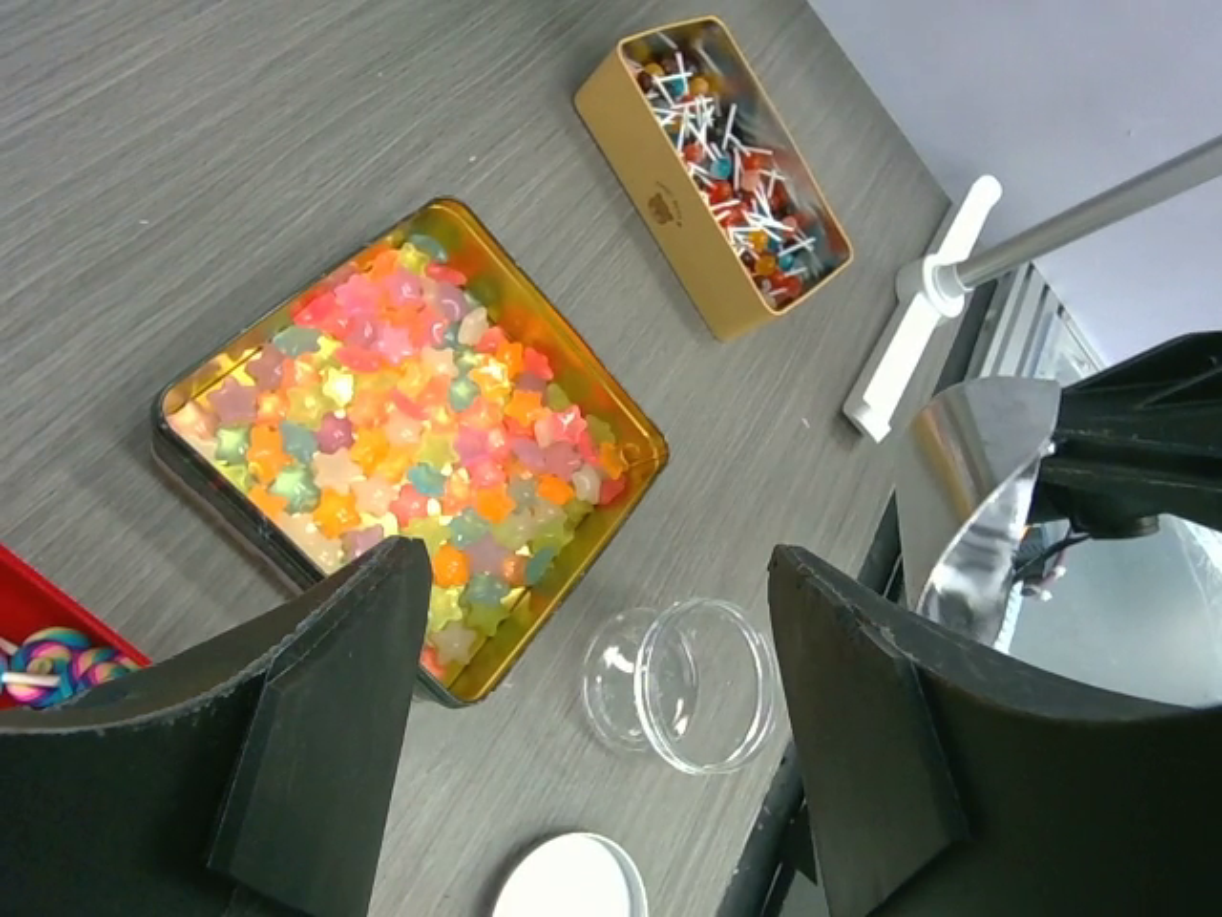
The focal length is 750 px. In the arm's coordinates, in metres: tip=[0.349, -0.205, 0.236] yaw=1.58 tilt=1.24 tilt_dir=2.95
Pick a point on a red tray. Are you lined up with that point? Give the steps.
Red tray: pixel (31, 602)
Going straight down, the gripper lands at: (339, 634)
Offset right in the picture ≈ -0.110 m
Offset up in the picture ≈ 0.005 m
Picture right, in the arm's axes = (cos(yaw), sin(yaw)) = (cos(1.58), sin(1.58)) = (-0.009, 1.000)
Picture up, in the arm's axes = (-sin(yaw), cos(yaw)) = (-1.000, -0.009)
Move = offset right × picture right + offset up × picture up = -0.110 × (-0.009, 1.000) + 0.005 × (-1.000, -0.009) = (-0.004, -0.110) m
Target = tip + move = (0.349, -0.205) + (-0.004, -0.110) = (0.345, -0.315) m
Length of the move = √((-0.004)² + (-0.110)²) = 0.110 m
Lined up (within 0.02 m)? 0.110 ≥ 0.02, so no
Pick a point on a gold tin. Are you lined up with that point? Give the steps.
Gold tin: pixel (613, 106)
Going straight down, the gripper lands at: (339, 634)
Offset right in the picture ≈ 0.120 m
Offset up in the picture ≈ 0.317 m
Picture right, in the arm's axes = (cos(yaw), sin(yaw)) = (cos(1.58), sin(1.58)) = (-0.009, 1.000)
Picture up, in the arm's axes = (-sin(yaw), cos(yaw)) = (-1.000, -0.009)
Move = offset right × picture right + offset up × picture up = 0.120 × (-0.009, 1.000) + 0.317 × (-1.000, -0.009) = (-0.318, 0.117) m
Target = tip + move = (0.349, -0.205) + (-0.318, 0.117) = (0.031, -0.088) m
Length of the move = √((-0.318)² + 0.117²) = 0.339 m
Lined up (within 0.02 m)? 0.339 ≥ 0.02, so no
